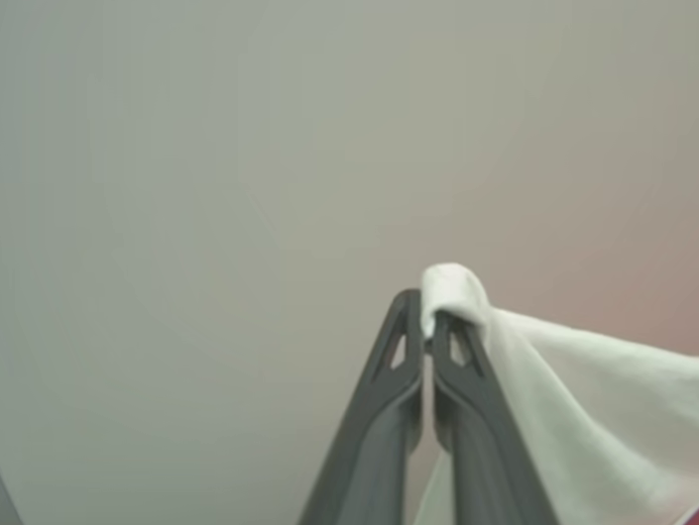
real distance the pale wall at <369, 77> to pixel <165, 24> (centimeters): 10
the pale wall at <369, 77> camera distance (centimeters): 25
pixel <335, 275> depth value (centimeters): 29
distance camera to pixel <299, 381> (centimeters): 32
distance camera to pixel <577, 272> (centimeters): 29
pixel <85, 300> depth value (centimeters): 30
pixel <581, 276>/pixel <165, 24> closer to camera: pixel <165, 24>
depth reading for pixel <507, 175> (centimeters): 27
